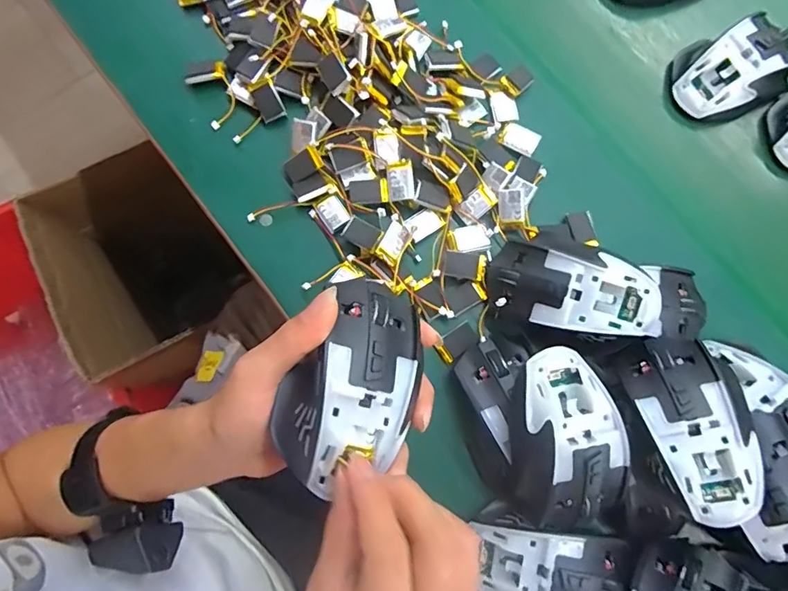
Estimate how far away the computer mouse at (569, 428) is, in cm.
32.3
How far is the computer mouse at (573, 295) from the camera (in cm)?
35.2
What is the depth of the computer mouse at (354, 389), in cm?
25.8
